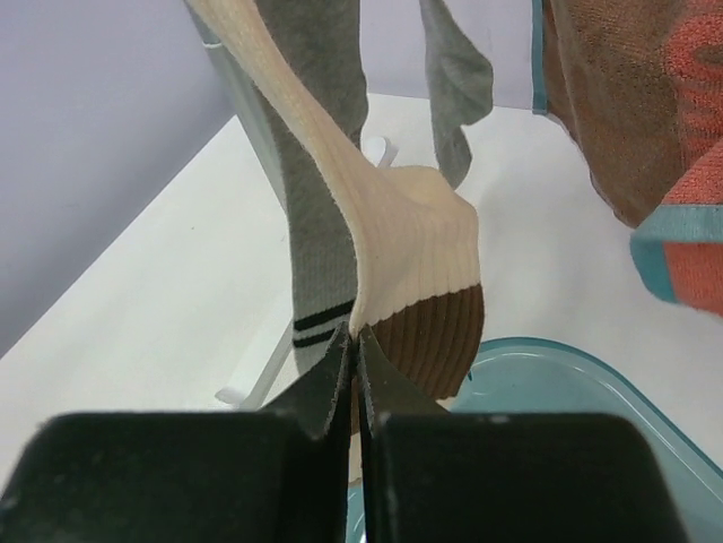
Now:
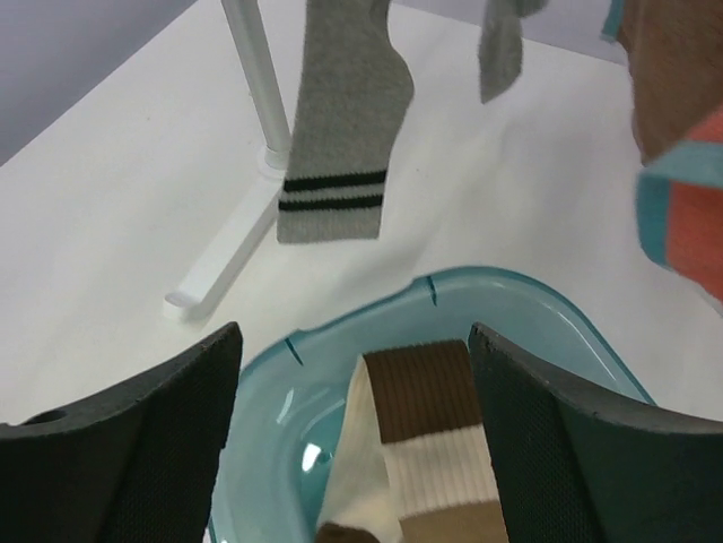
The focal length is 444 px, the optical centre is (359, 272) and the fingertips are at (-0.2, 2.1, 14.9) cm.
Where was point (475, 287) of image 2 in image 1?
[502, 359]
